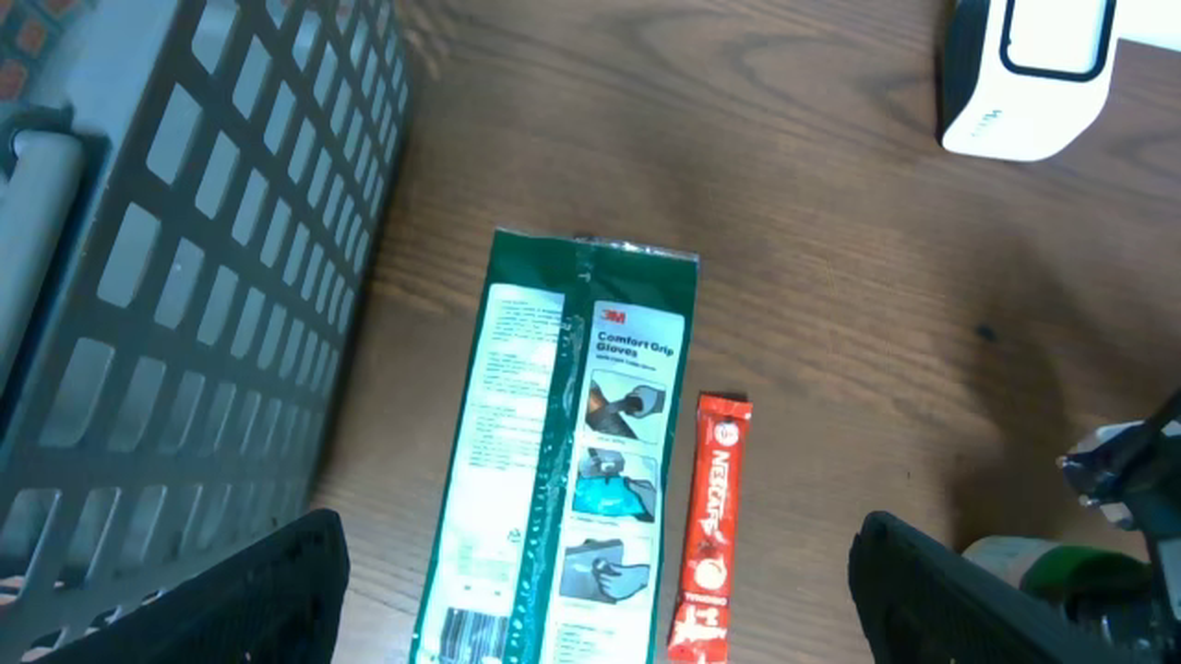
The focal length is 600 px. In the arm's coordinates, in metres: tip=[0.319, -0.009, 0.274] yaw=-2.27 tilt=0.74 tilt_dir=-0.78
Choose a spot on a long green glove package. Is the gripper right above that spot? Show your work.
Long green glove package: at (543, 578)
Where the gripper would land: (556, 513)
Offset right in the image ≈ -0.007 m
Offset up in the image ≈ -0.036 m
Image right, in the arm's axes = (cos(yaw), sin(yaw)) = (cos(-2.27), sin(-2.27)) = (-0.644, -0.765)
Image up, in the arm's axes = (-sin(yaw), cos(yaw)) = (0.765, -0.644)
Move = offset right × image right + offset up × image up = -0.007 × (-0.644, -0.765) + (-0.036) × (0.765, -0.644) = (-0.023, 0.029) m
Goal = tip + move = (0.319, -0.009) + (-0.023, 0.029) = (0.296, 0.020) m
Length of the move = √((-0.023)² + 0.029²) = 0.037 m
Lined up (within 0.02 m)? 0.037 ≥ 0.02, so no
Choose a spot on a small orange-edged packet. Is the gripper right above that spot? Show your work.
Small orange-edged packet: at (698, 639)
Where the gripper would land: (556, 513)
Offset right in the image ≈ 0.084 m
Offset up in the image ≈ -0.068 m
Image right, in the arm's axes = (cos(yaw), sin(yaw)) = (cos(-2.27), sin(-2.27)) = (-0.644, -0.765)
Image up, in the arm's axes = (-sin(yaw), cos(yaw)) = (0.765, -0.644)
Move = offset right × image right + offset up × image up = 0.084 × (-0.644, -0.765) + (-0.068) × (0.765, -0.644) = (-0.106, -0.020) m
Goal = tip + move = (0.319, -0.009) + (-0.106, -0.020) = (0.213, -0.029) m
Length of the move = √((-0.106)² + (-0.020)²) = 0.108 m
Lined up (within 0.02 m)? 0.108 ≥ 0.02, so no
